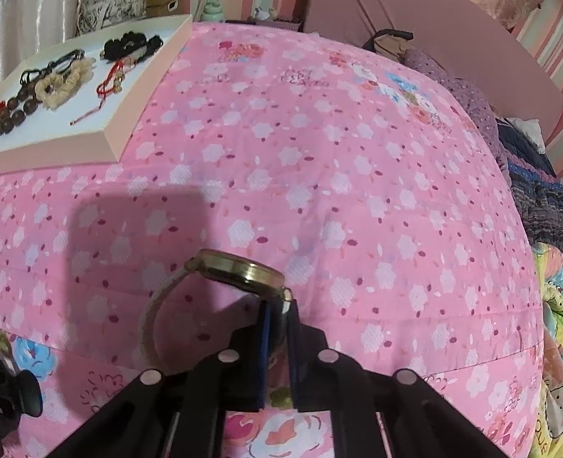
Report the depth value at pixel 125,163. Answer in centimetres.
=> 15.5
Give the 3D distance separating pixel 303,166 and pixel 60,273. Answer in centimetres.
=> 17.8
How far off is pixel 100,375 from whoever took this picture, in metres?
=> 0.095
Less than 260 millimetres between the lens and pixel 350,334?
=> Yes
